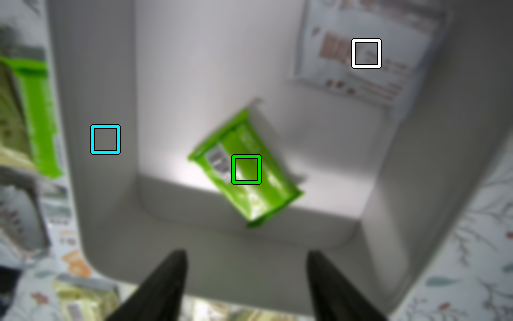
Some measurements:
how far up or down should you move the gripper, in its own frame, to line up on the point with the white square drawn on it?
92mm up

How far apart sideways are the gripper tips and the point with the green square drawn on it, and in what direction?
3mm to the left

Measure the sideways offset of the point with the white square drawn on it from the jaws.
65mm to the right

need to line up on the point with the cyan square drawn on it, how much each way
86mm to the left / 49mm up

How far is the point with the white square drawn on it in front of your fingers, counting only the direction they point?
52mm

